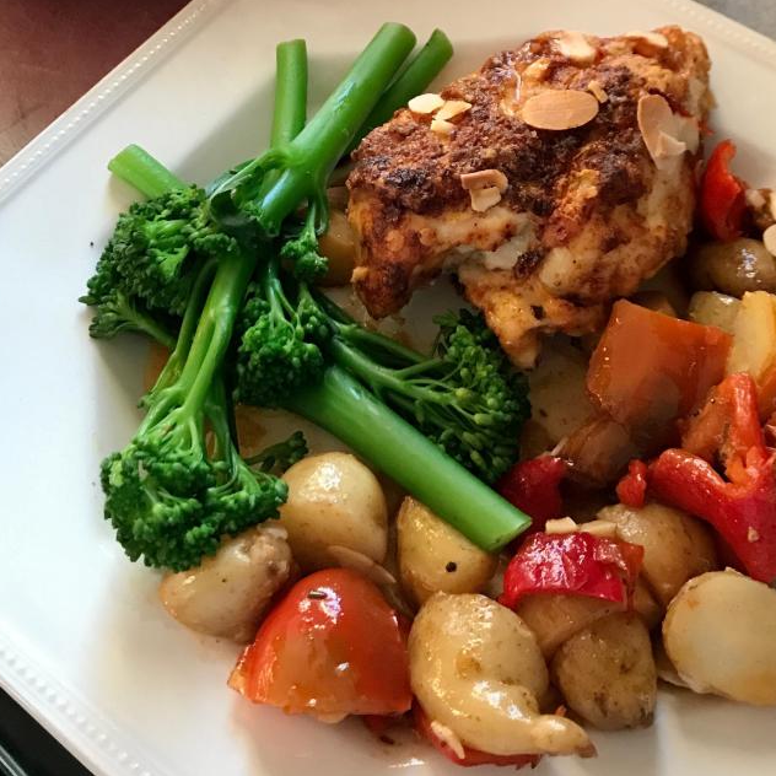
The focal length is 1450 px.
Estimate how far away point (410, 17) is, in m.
0.435
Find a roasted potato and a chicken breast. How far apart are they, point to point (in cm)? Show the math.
Roasted potato: at (485, 679), depth ≈ 33.1 cm
Chicken breast: at (537, 181), depth ≈ 37.3 cm
Gap in the image plane ≈ 12.1 cm
Depth gap = 37.3 - 33.1 = 4.2 cm
Straight-line distance = sqrt(gap in the image plane^2 + depth gap^2) = sqrt(12.1^2 + 4.2^2) = 12.8 cm
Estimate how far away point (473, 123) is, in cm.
38.1
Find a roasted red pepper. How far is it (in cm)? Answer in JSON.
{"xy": [737, 494], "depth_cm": 34.9}
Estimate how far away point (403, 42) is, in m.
0.424
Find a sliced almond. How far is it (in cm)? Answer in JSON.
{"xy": [560, 109], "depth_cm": 37.3}
